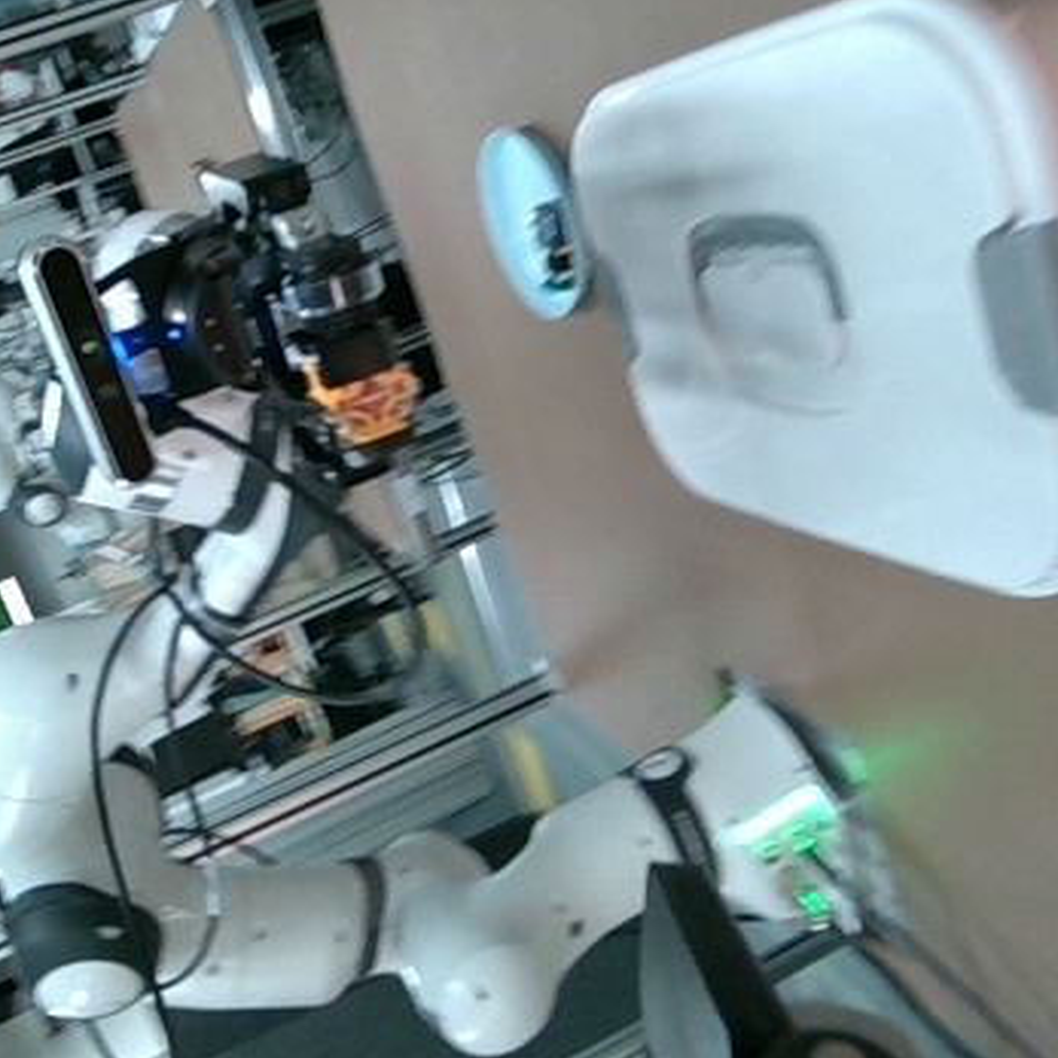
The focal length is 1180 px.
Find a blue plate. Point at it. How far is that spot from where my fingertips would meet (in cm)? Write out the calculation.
Where the fingertips would meet: pixel (307, 888), depth: about 16.4 cm
Blue plate: pixel (538, 242), depth: about 108.7 cm
Ahead = object depth - fingertip depth = 108.7 - 16.4 = 92.3 cm
Right of the fingertips: about 15.1 cm
Down from the fingertips: about -25.9 cm
Total distance = sqrt(ahead^2 + right^2 + down^2) = sqrt(92.3^2 + 15.1^2 + (-25.9)^2) = 97.0 cm
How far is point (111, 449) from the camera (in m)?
0.47
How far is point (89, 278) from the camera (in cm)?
46.5
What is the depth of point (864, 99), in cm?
42.5
